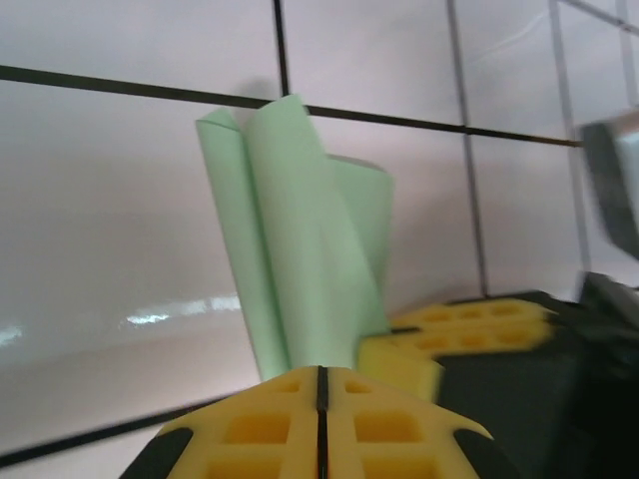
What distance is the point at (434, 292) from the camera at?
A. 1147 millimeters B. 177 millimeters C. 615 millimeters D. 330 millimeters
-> B
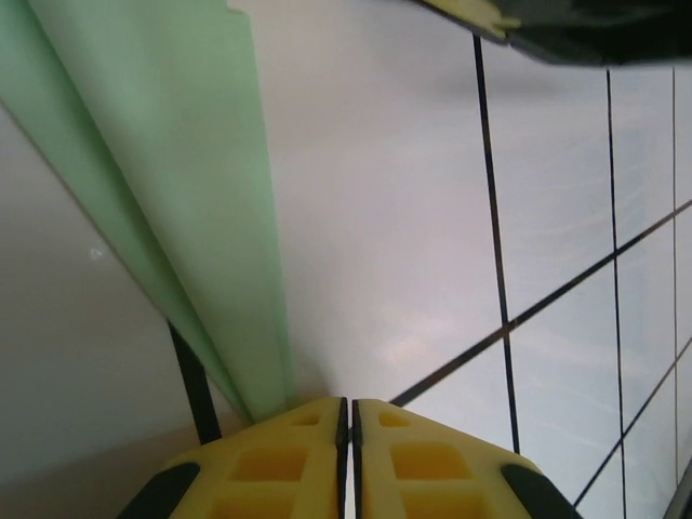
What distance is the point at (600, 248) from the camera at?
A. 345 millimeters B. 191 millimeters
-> B
